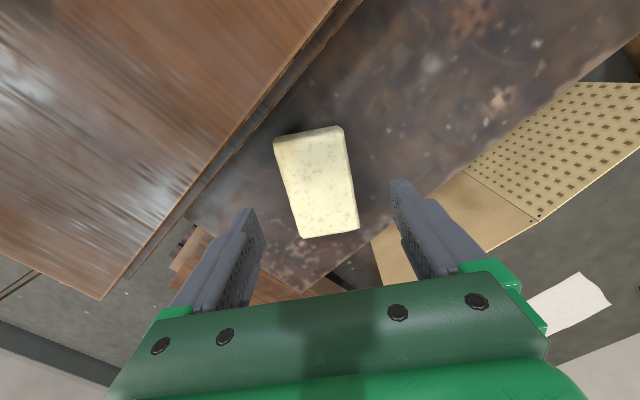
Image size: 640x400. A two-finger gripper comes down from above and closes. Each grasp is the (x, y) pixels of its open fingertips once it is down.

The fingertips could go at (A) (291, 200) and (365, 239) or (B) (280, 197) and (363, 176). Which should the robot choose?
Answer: B

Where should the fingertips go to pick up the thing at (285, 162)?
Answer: [[278, 188], [362, 171]]

